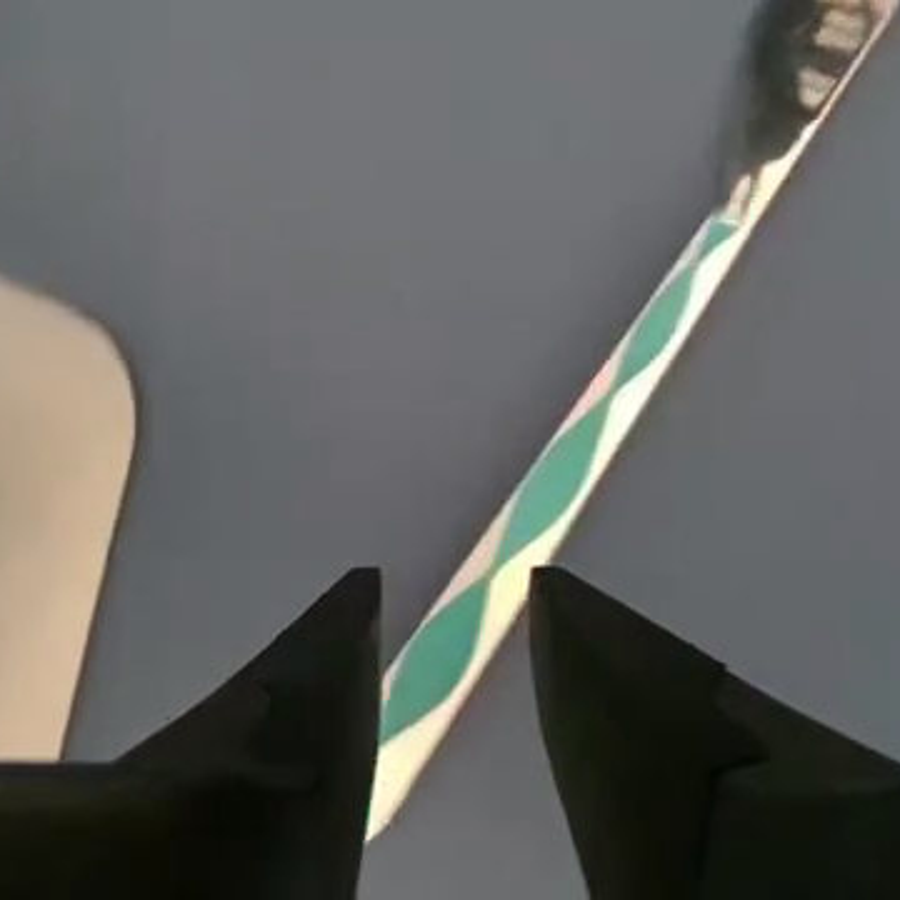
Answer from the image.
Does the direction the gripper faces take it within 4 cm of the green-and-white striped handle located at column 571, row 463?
yep

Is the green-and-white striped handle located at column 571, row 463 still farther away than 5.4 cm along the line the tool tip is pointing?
nope

